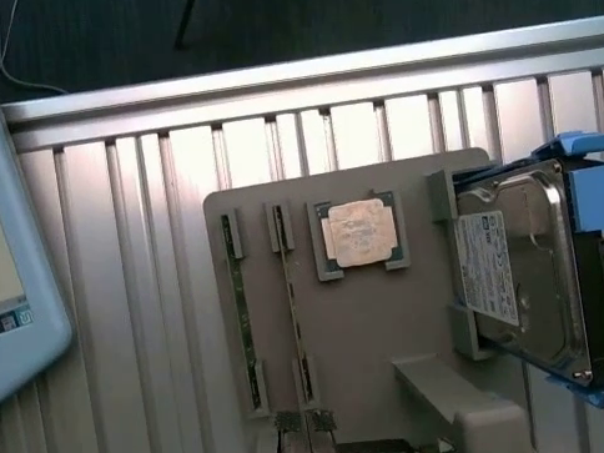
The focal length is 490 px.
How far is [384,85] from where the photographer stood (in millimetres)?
369

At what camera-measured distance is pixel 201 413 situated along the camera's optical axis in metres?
0.353

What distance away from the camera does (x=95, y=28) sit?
1.176m

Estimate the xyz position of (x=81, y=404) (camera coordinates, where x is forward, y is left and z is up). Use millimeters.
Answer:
(349, 165, -133)

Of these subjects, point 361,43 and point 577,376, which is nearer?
point 577,376

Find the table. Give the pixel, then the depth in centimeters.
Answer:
(122,204), 36.0 centimeters

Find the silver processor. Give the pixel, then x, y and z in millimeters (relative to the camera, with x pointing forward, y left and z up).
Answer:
(356, 230), at (342, -37, -3)

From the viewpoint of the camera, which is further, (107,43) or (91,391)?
(107,43)

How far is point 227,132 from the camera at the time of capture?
1.190 feet

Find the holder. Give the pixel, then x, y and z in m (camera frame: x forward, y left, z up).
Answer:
(422,327), at (0.355, -0.086, -0.073)

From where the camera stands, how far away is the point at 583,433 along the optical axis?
36.5 cm

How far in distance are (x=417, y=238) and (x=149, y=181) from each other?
19.9 cm

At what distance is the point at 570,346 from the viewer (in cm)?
21.8

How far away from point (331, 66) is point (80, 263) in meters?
0.234

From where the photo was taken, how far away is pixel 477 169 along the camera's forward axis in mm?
318

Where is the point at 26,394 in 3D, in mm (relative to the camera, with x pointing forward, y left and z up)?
(348, 207, -127)

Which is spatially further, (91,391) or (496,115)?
(496,115)

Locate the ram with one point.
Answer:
[292, 308]

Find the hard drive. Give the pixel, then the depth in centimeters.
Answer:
(522, 277), 25.0 centimeters

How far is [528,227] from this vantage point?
0.780ft

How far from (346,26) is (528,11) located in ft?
1.416
